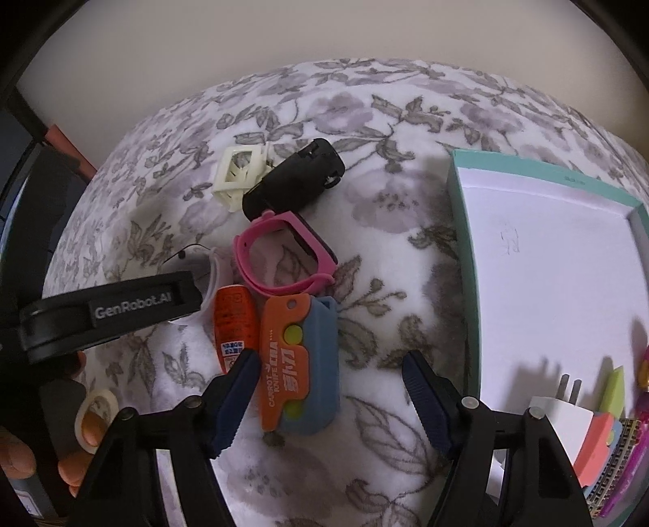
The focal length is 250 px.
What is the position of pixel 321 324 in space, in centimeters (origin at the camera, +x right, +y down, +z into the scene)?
(-0.3, 1.8, 11.4)

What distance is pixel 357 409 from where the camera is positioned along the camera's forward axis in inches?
4.51

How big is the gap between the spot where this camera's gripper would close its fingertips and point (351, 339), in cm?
1.3

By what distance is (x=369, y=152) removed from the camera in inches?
6.63

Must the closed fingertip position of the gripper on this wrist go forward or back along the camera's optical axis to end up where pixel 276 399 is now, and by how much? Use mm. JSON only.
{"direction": "back", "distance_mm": 25}

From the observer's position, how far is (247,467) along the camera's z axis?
112 mm

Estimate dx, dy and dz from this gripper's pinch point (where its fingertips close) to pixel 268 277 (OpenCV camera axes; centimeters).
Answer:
(-3.8, -4.1, 2.2)

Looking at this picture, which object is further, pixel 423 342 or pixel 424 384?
pixel 423 342

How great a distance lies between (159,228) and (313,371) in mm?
208

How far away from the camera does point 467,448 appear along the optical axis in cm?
4.9

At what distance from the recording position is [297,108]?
208 millimetres

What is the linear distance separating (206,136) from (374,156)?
0.732ft

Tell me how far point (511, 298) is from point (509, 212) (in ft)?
0.197

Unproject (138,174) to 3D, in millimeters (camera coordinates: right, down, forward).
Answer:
(-294, -171, 273)

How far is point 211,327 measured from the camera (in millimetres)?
148

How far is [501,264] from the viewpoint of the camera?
11.9cm

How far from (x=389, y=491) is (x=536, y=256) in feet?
0.522

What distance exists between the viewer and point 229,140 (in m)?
0.224

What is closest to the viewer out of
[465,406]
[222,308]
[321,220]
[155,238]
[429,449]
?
[465,406]

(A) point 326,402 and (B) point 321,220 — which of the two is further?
(B) point 321,220

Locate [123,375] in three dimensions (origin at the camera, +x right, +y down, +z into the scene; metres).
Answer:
(-0.180, 0.079, 0.153)

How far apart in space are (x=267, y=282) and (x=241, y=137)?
17.6 centimetres

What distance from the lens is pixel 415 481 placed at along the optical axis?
3.67 inches

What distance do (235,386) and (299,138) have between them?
20.0cm

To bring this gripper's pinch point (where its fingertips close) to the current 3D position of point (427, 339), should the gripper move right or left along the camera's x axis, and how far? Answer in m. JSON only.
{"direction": "right", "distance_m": 0.049}

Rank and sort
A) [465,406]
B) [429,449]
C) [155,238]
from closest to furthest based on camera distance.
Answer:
[465,406] → [429,449] → [155,238]

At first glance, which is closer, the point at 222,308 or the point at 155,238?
the point at 222,308
